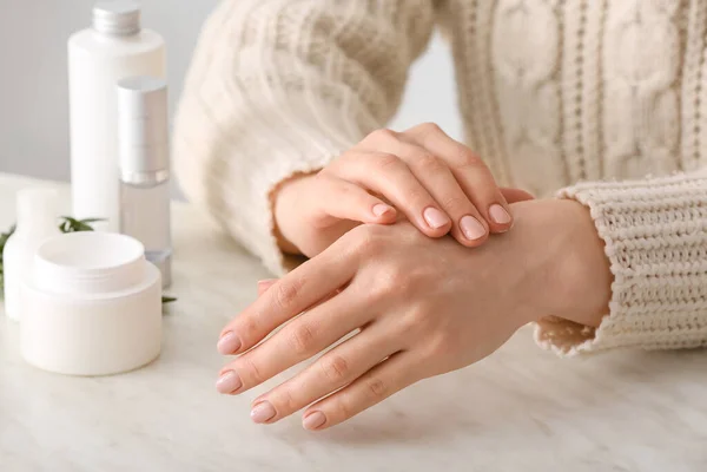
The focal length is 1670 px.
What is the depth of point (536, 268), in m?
0.809
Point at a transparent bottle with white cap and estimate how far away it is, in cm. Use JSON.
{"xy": [145, 168], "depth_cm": 88.5}
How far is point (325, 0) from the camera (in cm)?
101.0
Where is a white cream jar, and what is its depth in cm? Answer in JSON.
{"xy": [91, 306], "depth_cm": 79.3}
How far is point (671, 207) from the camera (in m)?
0.836
